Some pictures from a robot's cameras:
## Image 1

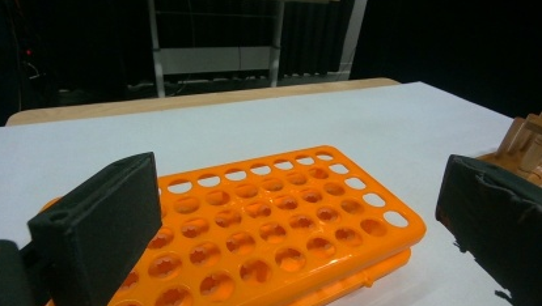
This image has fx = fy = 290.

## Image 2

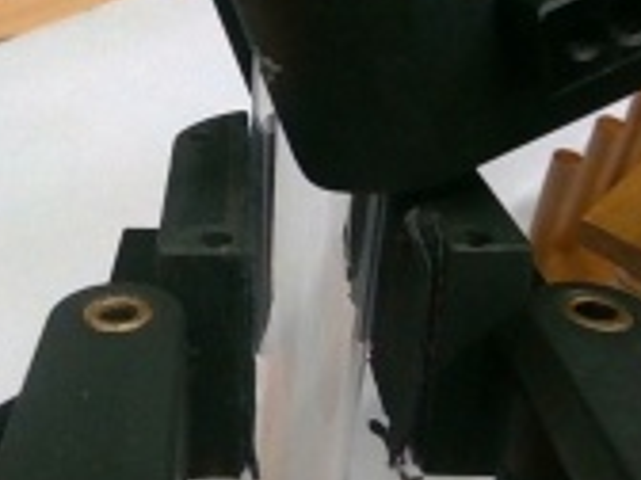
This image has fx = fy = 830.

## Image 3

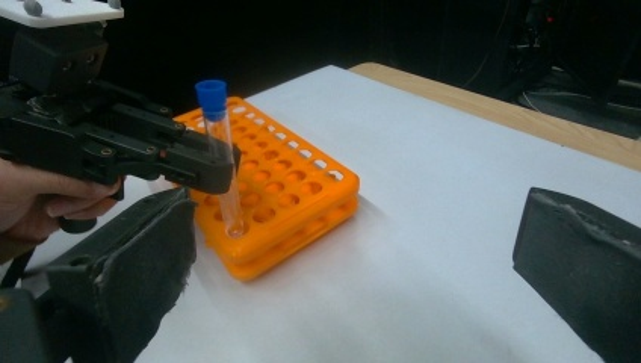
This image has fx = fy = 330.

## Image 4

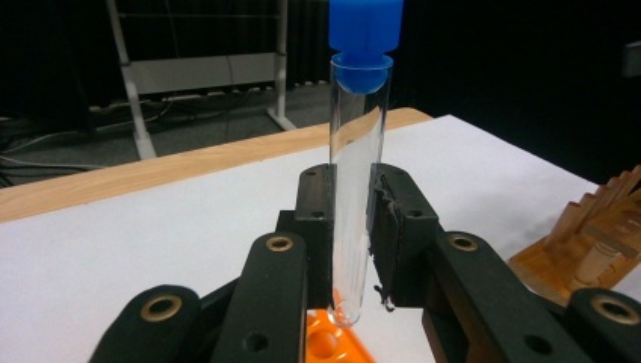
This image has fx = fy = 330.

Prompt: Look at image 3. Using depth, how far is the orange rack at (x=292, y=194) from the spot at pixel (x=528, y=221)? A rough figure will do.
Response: 20 cm

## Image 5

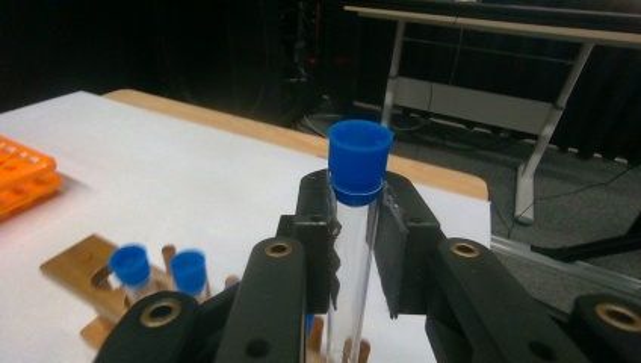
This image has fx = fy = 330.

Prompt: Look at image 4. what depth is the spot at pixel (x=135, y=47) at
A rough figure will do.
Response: 163 cm

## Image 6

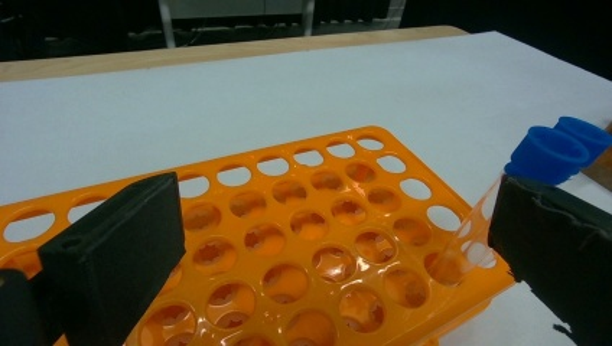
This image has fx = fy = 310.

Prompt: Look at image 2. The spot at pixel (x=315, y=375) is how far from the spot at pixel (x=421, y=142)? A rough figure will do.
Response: 3 cm

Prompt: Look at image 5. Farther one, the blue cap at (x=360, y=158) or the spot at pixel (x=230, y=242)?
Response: the spot at pixel (x=230, y=242)

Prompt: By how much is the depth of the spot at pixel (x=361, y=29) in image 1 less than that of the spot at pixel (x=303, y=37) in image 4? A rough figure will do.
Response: 77 cm

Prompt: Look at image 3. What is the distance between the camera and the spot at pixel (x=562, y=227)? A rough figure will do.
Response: 7 cm

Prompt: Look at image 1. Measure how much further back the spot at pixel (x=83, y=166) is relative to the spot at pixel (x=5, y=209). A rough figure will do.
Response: 6 cm

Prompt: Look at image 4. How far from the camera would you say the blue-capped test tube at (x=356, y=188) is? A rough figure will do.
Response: 8 cm

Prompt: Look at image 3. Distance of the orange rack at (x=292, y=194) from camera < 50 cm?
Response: yep

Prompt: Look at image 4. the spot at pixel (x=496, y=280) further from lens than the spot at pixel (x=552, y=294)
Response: nope

